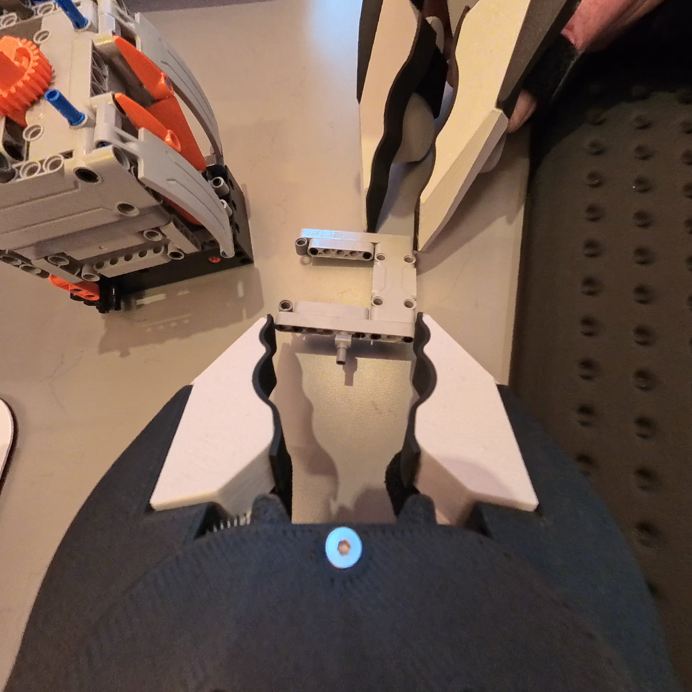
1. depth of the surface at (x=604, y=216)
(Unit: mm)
155mm
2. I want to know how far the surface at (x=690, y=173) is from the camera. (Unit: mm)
156mm
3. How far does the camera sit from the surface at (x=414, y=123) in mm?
169mm
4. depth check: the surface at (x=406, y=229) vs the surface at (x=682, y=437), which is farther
the surface at (x=406, y=229)
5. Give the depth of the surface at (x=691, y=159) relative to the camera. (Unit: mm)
158mm
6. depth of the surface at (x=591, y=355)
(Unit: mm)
139mm
